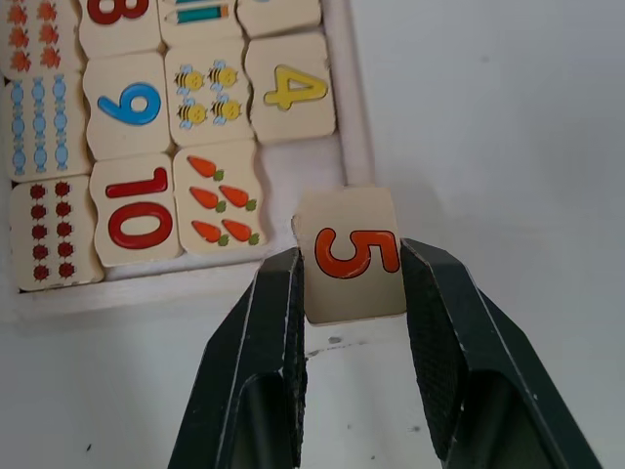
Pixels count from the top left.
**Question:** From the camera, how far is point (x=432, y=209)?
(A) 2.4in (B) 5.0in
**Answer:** (B)

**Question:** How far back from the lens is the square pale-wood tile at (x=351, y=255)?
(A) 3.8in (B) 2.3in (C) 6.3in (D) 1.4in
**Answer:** (A)

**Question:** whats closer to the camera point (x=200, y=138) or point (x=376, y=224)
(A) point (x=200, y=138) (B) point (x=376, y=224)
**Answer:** (B)

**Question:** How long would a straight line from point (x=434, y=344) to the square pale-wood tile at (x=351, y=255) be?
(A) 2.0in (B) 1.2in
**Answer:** (B)

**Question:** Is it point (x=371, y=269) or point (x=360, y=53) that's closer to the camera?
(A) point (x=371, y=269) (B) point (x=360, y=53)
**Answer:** (A)

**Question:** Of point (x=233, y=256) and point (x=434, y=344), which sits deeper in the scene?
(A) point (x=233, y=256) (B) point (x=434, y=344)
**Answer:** (A)

